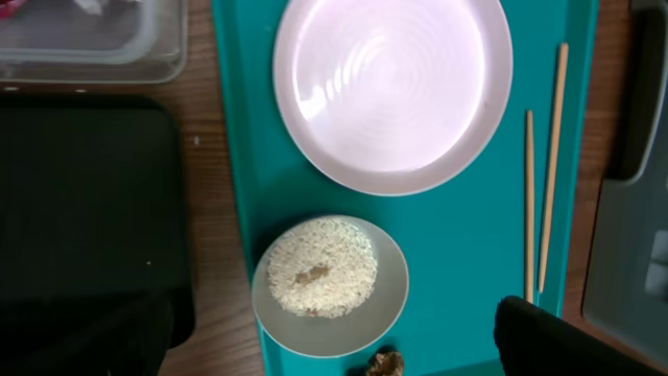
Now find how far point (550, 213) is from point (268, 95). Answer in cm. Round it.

Roughly 28 cm.

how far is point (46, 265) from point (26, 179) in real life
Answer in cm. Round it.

Roughly 7 cm.

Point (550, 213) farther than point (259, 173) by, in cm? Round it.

Roughly 5 cm.

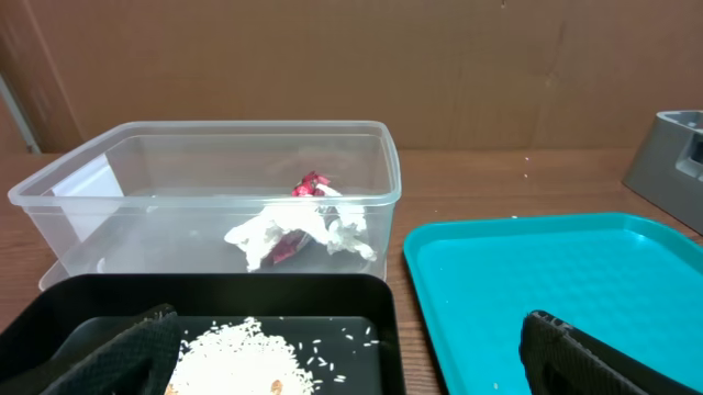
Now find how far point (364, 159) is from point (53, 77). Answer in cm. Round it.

Roughly 50 cm.

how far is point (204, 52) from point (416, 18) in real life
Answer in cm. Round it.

Roughly 32 cm.

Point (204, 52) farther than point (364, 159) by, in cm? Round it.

Roughly 9 cm.

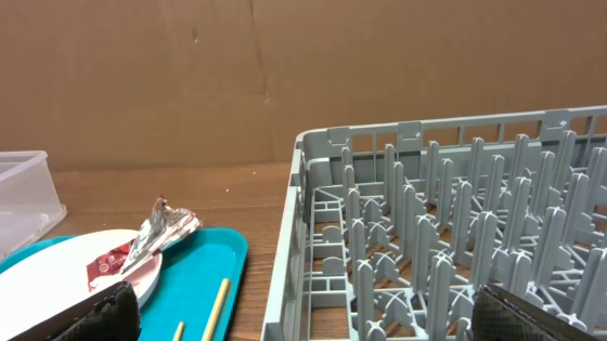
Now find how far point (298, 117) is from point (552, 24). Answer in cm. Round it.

Roughly 40 cm.

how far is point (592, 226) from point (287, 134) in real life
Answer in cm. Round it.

Roughly 44 cm.

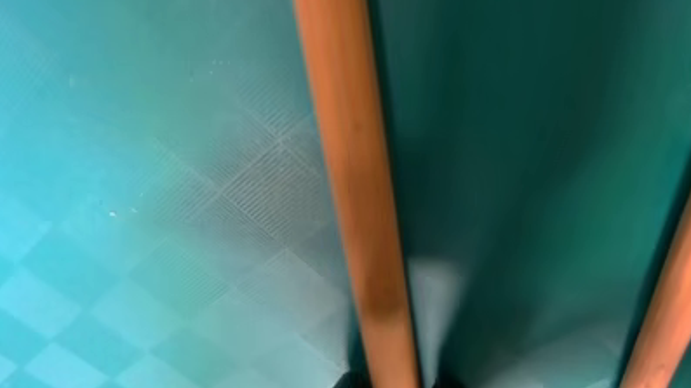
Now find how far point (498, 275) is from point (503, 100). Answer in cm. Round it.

Roughly 3 cm.

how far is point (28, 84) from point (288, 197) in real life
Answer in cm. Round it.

Roughly 4 cm.

